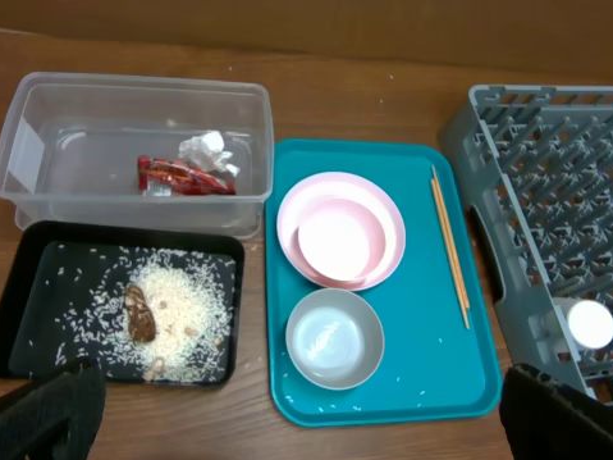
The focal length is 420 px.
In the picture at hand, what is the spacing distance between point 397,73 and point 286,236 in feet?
1.37

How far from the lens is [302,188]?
1.994 feet

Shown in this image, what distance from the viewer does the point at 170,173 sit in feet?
1.86

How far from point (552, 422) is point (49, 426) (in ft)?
0.31

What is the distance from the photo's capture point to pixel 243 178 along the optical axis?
2.041 feet

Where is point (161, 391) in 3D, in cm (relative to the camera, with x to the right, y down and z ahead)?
(-16.9, 18.9, 48.3)

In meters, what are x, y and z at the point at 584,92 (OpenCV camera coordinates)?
(0.469, -0.231, 0.697)

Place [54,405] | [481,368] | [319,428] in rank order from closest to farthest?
[54,405] < [319,428] < [481,368]

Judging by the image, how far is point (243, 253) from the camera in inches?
21.06

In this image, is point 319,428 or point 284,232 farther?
point 284,232

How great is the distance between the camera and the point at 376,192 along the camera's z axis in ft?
2.05

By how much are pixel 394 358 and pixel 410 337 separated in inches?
1.43

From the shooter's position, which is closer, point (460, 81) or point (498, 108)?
point (498, 108)

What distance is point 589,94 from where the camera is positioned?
2.307ft

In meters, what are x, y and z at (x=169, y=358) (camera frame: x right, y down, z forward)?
(-0.164, 0.153, 0.494)

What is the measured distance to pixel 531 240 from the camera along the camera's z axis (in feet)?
1.77

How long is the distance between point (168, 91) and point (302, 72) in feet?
0.89

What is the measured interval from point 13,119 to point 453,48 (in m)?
0.71

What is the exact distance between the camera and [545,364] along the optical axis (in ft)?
1.70

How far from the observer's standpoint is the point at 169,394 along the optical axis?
483 mm

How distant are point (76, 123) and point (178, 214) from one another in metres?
0.24

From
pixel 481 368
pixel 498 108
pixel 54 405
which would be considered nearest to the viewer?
pixel 54 405

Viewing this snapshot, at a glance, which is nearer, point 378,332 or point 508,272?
point 378,332
